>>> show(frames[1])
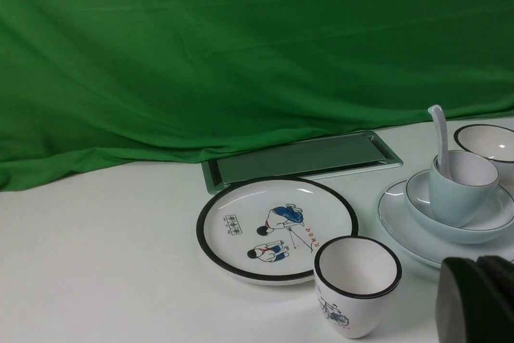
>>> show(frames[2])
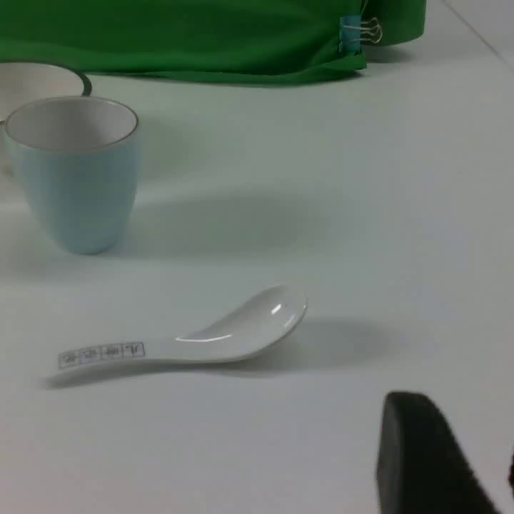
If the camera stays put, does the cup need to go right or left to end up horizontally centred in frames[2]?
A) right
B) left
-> A
